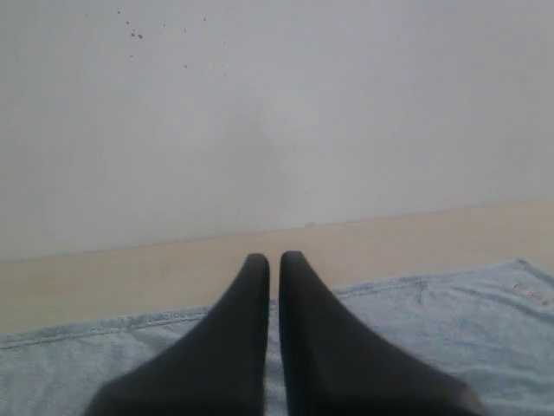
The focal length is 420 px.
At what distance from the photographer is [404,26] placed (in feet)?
2.337

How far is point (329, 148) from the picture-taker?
29.68 inches

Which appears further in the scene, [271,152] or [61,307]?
[271,152]

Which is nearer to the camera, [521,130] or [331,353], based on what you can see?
[331,353]

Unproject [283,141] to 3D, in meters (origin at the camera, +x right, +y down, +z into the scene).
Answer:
(0.014, -0.080, 0.723)

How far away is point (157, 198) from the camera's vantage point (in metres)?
0.685

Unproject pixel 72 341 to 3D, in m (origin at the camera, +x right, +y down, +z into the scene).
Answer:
(-0.213, 0.161, 0.452)

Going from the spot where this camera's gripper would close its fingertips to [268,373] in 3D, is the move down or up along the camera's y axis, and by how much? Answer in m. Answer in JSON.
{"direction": "down", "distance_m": 0.154}

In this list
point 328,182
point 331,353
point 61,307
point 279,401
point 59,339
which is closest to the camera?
point 331,353

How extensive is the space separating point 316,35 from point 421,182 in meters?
0.356

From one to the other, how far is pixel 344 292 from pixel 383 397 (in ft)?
1.731

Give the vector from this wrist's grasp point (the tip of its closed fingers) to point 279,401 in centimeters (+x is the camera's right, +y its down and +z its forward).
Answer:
(0.2, 16.5, 27.7)

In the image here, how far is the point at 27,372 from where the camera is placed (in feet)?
1.329

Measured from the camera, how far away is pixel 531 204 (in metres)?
0.931

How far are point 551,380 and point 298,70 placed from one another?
1.707 ft

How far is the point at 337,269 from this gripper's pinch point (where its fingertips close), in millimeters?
533

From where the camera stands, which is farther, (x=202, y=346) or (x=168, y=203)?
(x=168, y=203)

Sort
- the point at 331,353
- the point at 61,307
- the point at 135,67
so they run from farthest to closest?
the point at 135,67, the point at 61,307, the point at 331,353

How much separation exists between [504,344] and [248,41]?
0.523 metres

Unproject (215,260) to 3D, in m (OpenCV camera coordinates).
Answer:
(-0.092, 0.111, 0.662)

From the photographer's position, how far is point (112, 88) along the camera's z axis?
61.1 centimetres

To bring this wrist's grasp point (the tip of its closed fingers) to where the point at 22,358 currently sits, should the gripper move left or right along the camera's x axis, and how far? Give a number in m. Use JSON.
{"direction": "left", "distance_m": 0.249}

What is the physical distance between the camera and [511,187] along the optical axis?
0.908 meters

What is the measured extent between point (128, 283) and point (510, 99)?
0.747 m

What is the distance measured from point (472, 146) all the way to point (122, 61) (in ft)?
2.125

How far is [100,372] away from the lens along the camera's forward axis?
0.419 m

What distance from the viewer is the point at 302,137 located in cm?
73.1
